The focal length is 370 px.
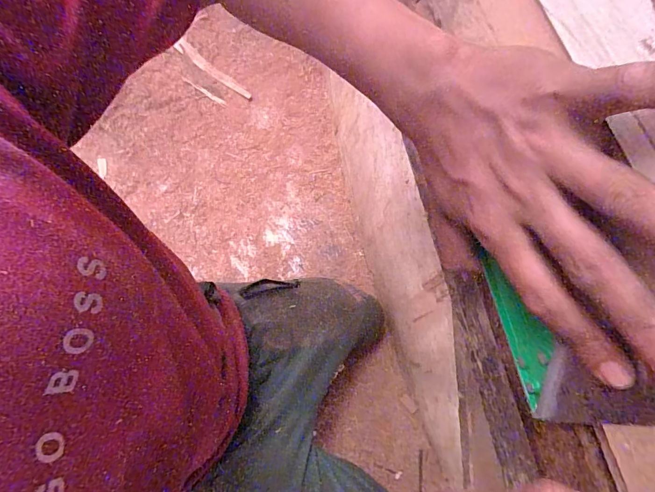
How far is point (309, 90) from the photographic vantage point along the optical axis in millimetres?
1109

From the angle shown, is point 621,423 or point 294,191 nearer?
point 621,423

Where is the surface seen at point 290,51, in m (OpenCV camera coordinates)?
(-0.113, -0.599, 1.146)

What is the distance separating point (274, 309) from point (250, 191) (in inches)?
18.02

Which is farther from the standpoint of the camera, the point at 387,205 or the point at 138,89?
the point at 138,89

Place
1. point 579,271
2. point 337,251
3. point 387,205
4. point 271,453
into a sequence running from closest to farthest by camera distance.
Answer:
point 579,271 → point 271,453 → point 387,205 → point 337,251

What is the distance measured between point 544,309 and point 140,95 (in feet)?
3.820

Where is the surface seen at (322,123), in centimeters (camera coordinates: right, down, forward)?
(-1.4, -35.8, 108.6)

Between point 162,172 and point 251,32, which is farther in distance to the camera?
point 251,32

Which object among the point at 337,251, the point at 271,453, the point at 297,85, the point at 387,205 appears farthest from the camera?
the point at 297,85

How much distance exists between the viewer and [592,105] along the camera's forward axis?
142mm

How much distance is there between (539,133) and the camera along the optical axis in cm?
16.3

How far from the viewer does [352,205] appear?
39.05 inches

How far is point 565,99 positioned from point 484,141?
3.9 centimetres

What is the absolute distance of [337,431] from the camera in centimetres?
81.0

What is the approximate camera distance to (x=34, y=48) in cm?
24.5

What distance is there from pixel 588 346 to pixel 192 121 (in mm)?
1086

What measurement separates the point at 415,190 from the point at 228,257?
0.510 metres

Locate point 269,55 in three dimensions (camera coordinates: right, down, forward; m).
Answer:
(-0.178, -0.587, 1.147)

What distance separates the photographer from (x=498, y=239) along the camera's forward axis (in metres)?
0.180

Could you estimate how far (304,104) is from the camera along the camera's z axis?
109.8 cm

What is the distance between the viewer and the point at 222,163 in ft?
3.319

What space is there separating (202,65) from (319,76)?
0.353 metres
